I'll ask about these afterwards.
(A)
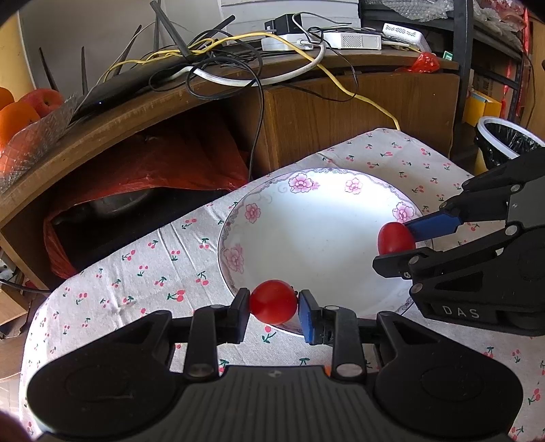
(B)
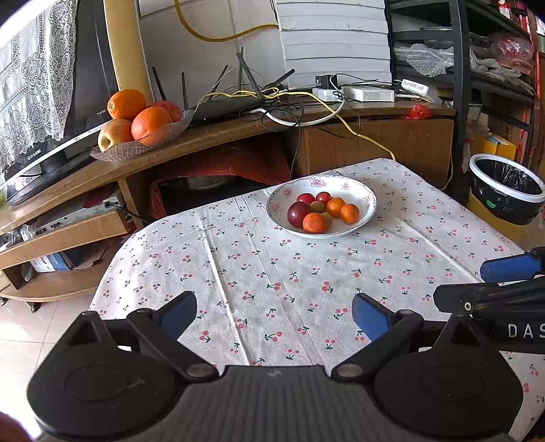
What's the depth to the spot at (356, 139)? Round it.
20 inches or so.
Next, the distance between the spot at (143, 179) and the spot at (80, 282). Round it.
I'd say 15 inches.
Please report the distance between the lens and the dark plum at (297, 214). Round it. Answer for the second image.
Maybe 15 inches.
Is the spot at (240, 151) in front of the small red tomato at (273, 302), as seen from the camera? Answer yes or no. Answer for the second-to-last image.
no
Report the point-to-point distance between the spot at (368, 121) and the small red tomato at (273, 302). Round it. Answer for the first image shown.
Just about 13 inches.
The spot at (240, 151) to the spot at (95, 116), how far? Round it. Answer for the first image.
About 11 inches.
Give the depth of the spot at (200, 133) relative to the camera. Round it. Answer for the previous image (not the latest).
17 inches.
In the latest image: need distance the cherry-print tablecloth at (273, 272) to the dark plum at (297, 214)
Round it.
Just about 4 inches.
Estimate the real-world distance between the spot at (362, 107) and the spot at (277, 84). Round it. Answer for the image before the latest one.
That's roughly 5 inches.
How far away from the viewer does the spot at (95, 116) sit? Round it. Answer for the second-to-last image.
That's 10 inches.
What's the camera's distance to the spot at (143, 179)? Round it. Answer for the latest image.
21 inches from the camera.
